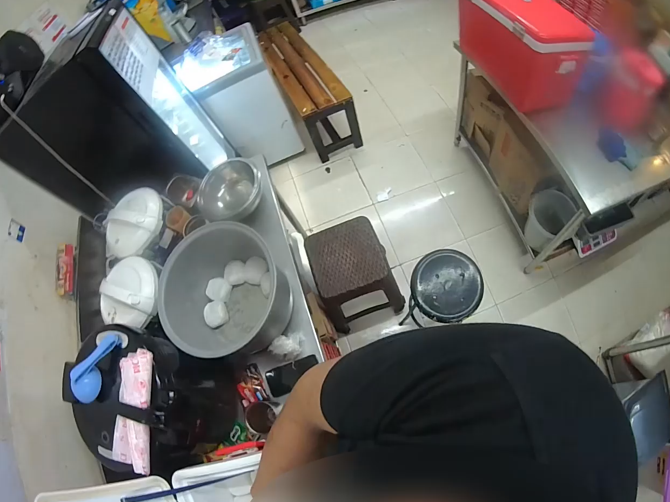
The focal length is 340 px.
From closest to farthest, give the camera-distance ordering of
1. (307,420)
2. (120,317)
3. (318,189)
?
(307,420), (120,317), (318,189)

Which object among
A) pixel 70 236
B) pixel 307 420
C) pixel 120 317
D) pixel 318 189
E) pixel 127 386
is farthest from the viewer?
pixel 318 189

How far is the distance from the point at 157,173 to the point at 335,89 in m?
1.075

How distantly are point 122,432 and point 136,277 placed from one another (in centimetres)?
46.5

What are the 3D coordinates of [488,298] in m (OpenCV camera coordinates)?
(0.765, 0.223, 1.520)

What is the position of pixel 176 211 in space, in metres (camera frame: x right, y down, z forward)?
(-0.495, -0.133, 0.963)

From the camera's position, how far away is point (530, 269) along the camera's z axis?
142.6 cm

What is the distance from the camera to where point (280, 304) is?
35.50 inches

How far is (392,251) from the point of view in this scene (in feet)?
5.688

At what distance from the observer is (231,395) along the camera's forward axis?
2.959ft

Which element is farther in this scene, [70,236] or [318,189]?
[318,189]

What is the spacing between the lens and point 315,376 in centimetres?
37.2

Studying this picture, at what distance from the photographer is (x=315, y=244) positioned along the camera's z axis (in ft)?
4.315

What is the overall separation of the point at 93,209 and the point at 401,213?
2374mm

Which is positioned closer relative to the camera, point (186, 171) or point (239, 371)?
point (239, 371)

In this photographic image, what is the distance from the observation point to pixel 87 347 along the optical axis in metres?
0.652

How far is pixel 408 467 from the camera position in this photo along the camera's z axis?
0.157 metres

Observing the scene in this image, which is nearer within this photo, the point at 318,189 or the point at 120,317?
the point at 120,317

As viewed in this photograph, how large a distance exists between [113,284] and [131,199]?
0.288 meters

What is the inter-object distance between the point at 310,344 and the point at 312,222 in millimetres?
1055

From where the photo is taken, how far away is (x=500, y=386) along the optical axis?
15.1cm

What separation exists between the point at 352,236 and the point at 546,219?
3.422 feet

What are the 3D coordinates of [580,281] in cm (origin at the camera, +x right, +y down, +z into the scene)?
(134.7, 13.2, 145.6)
